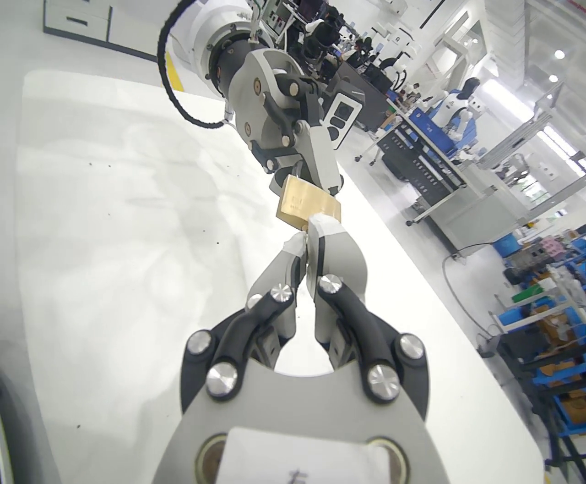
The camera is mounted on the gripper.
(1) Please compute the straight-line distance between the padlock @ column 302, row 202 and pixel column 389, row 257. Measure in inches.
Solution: 15.3
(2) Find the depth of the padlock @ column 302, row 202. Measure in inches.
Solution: 5.7
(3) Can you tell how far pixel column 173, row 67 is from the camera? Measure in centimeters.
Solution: 200.2
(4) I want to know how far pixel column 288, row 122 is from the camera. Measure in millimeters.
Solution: 154
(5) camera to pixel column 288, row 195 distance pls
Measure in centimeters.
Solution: 14.3
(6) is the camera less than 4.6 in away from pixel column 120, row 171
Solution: no
